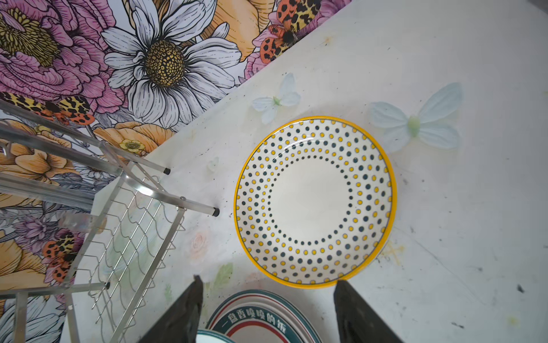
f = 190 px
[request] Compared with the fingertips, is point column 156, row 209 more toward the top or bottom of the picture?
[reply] Top.
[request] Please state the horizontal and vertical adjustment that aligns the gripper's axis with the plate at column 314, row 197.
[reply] Right: 63 mm / down: 55 mm.
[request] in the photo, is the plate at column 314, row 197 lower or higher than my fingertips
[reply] Higher.
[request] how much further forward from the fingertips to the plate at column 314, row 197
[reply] Approx. 172 mm.
